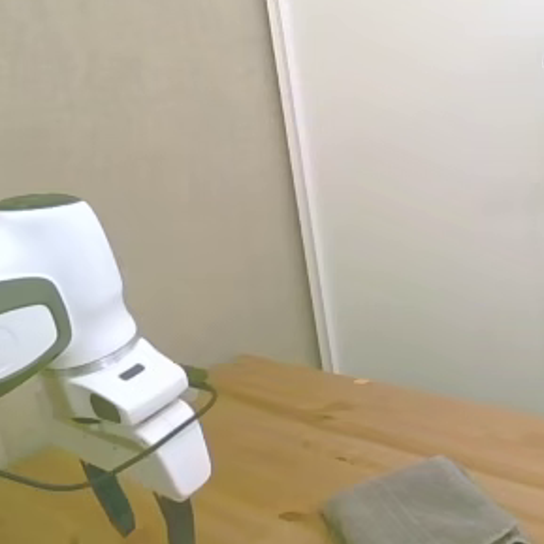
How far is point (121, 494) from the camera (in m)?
0.723
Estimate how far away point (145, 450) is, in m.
0.616
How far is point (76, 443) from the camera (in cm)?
68.9
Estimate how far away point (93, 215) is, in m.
0.593
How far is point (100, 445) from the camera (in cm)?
65.9
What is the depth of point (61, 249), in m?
0.563
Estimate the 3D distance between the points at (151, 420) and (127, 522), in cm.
19.8
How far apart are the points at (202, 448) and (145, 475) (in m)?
0.058
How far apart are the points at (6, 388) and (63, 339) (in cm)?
5.1
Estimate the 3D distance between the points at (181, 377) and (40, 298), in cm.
13.1
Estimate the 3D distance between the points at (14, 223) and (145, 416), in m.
0.178
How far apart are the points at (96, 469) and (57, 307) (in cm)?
22.3
